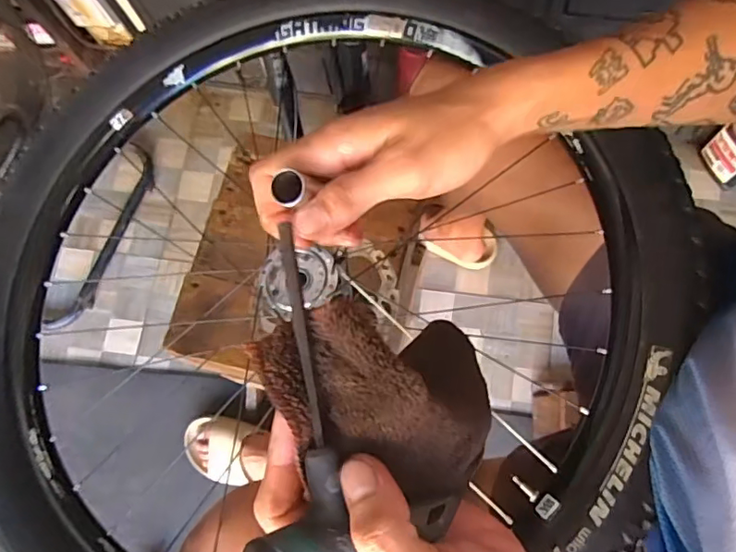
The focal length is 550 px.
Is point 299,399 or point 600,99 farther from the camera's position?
point 600,99

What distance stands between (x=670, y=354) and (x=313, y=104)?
1.02 meters

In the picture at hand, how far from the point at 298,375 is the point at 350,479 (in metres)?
0.05

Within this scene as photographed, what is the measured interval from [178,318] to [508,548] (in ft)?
1.72

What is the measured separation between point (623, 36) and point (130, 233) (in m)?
1.08

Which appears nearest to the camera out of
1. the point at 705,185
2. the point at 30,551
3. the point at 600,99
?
the point at 600,99

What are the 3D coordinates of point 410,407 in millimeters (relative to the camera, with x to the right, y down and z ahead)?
(19, 56, 227)

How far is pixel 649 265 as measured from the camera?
0.42 m

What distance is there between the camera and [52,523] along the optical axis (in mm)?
495

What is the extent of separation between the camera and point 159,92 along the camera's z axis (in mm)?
634

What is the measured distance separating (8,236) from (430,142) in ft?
1.63

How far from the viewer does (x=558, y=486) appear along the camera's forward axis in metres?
0.40

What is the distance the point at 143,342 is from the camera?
1136mm

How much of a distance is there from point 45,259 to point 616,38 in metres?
0.57

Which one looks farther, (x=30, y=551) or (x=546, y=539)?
(x=30, y=551)

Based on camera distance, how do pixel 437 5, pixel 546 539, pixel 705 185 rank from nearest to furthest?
pixel 546 539, pixel 437 5, pixel 705 185

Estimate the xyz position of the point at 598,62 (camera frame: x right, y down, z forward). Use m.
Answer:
(0.131, -0.118, 0.302)

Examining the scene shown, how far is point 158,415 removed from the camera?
1097mm

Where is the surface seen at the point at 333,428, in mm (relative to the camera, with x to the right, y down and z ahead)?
(-13, 67, 233)

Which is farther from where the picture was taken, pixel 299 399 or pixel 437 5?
pixel 437 5

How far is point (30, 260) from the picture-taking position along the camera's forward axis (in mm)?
597

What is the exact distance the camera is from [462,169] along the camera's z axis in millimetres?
288

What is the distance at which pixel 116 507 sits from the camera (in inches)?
40.63
